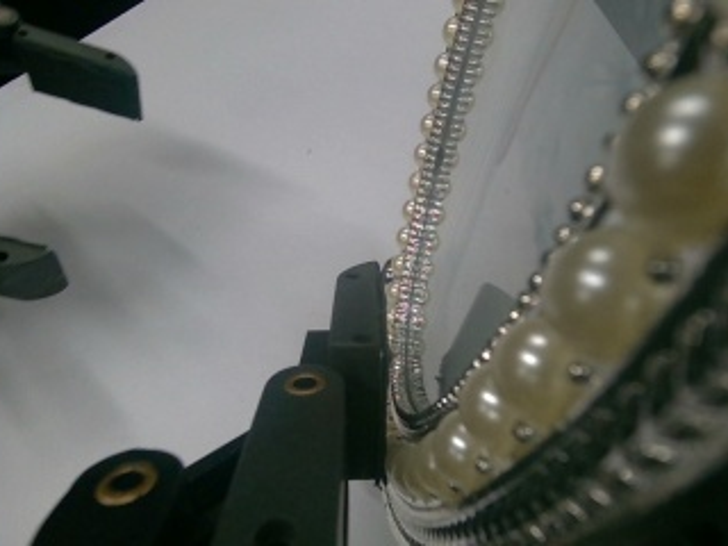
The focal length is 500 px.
- Say which is nearer to the lens: point (403, 180) or point (101, 178).
- point (403, 180)
- Estimate how far point (28, 481) lies from point (101, 178) in the physical scene. Answer in centimetres. No need to be exact.
- approx. 16 centimetres
- Find the distance between point (55, 351) and the camera. Answer in centimetres. No need to be exact.
- approx. 19 centimetres
- Give me the range from the camera to point (69, 478). Answer in centimetres. No need to be exact.
- approx. 15 centimetres
